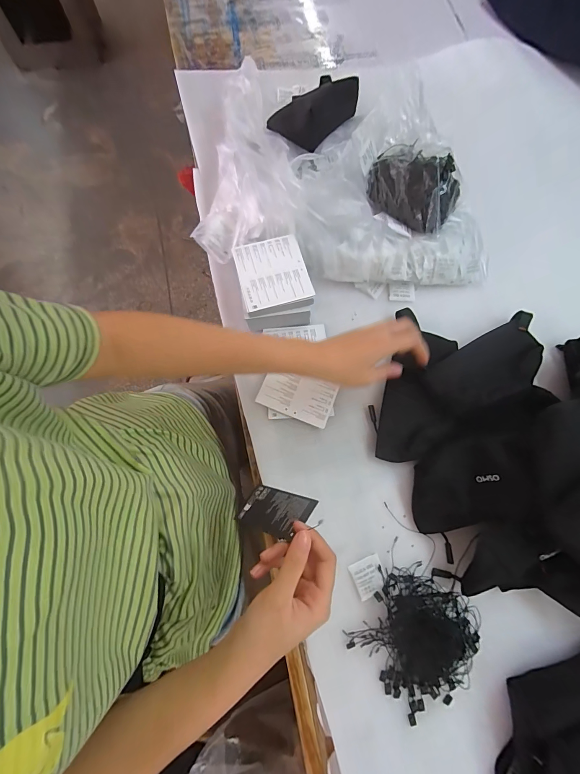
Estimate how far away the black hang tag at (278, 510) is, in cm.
34.9
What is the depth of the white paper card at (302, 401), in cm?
45.3
